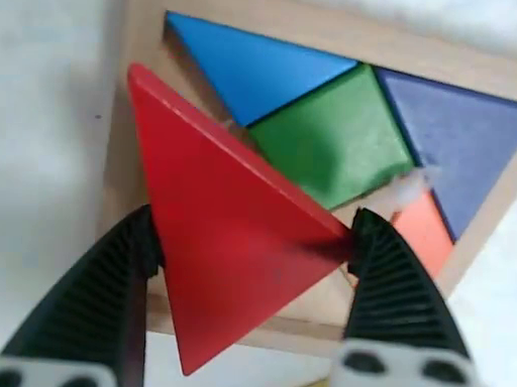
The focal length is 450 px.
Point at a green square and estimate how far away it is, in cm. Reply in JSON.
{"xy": [336, 143], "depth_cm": 12.8}
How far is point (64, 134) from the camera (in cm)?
13.3
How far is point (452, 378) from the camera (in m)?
0.074
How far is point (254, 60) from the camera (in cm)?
11.6
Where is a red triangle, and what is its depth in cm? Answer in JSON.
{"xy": [242, 234], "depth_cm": 11.9}
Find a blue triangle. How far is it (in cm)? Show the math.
Position in the image: (257, 73)
Edge pixels: (239, 123), (262, 36)
Apparent span = √((262 − 239)² + (123 − 36)²) = 90 px
Actual span ≈ 2.3 cm
Depth = focal length × actual span / apparent span = 450 × 2.3 / 90 = 11.5 cm
